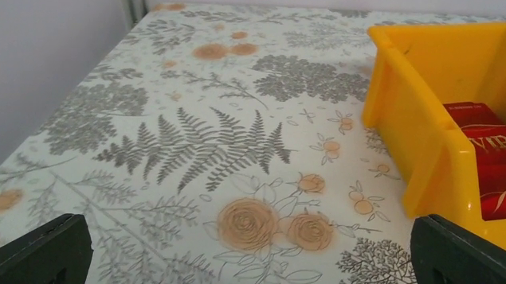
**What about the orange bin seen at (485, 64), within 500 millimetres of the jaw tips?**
yes

